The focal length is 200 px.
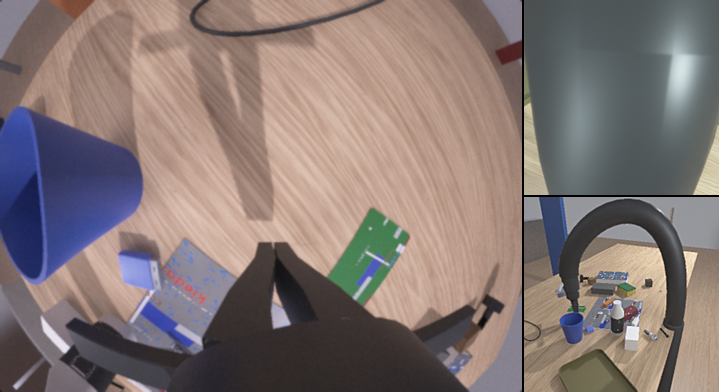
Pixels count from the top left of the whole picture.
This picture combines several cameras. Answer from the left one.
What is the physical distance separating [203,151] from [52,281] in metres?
0.285

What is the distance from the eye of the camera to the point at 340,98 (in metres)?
0.127

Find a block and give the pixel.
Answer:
(68,315)

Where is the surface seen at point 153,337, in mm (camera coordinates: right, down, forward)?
(-112, 146, 153)

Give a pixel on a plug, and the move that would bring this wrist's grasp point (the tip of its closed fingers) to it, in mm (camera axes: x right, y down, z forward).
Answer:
(140, 270), offset (-100, 20, 11)

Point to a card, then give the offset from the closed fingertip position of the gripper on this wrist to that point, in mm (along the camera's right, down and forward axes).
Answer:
(369, 256), offset (80, 11, 21)

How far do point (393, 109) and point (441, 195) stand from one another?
92 mm

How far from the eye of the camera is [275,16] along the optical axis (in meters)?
0.119

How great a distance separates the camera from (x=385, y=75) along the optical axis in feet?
0.407

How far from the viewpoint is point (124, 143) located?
131 mm

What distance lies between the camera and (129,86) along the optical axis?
0.411 ft

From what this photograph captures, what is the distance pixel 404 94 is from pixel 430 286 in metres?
0.194

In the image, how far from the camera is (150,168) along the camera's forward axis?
0.438ft

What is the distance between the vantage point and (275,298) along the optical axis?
0.146 m

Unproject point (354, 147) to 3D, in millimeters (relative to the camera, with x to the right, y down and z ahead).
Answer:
(67, -35, 132)

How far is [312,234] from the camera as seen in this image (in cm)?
13.9

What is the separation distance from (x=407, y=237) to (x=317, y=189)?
95 millimetres

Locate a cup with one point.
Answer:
[68,190]
